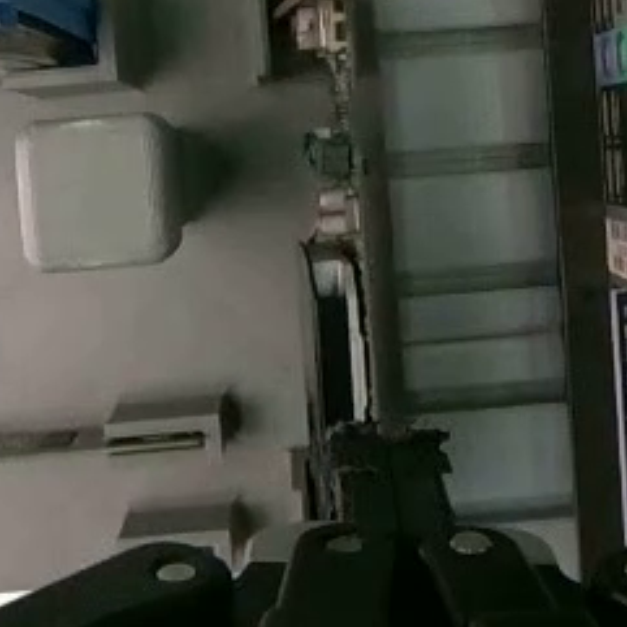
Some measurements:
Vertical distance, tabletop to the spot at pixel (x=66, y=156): 5.5 inches
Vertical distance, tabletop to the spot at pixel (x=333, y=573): 9.2 inches
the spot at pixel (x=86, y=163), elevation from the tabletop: 5.5 inches
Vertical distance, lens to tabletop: 13.1 inches
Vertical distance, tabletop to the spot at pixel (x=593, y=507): 0.0 inches
